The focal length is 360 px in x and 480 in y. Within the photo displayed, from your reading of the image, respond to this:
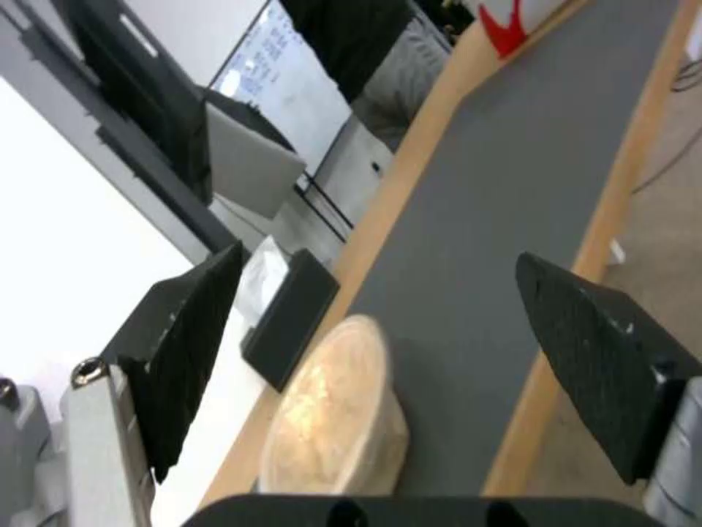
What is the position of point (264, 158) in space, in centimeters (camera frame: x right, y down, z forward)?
(-44.3, -41.5, 183.4)

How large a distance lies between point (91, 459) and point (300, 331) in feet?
2.047

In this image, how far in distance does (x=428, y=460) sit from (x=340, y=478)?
81mm

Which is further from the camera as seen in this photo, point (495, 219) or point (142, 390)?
point (495, 219)

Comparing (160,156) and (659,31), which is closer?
(659,31)

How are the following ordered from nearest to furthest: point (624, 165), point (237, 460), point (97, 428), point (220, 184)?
point (97, 428), point (624, 165), point (237, 460), point (220, 184)

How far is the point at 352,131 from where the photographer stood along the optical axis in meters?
3.070

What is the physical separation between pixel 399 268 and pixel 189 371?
423 millimetres

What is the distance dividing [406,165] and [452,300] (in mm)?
443

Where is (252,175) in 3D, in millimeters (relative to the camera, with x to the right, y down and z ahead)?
(-527, -366, 1919)

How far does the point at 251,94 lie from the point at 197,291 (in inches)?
112.89

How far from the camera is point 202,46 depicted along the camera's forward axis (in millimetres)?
2665

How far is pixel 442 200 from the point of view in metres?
0.502

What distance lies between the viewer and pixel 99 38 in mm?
798

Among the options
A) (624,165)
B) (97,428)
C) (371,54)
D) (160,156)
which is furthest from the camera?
(371,54)

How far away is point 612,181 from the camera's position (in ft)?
0.864

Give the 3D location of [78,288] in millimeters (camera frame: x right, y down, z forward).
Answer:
(-544, 34, 703)

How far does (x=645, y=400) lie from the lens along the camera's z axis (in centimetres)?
7.2

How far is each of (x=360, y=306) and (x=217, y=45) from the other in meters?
2.715

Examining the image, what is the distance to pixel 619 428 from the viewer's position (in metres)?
0.080

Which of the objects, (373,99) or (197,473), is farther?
(373,99)

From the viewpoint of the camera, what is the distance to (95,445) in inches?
2.43

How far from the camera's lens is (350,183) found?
307.5cm
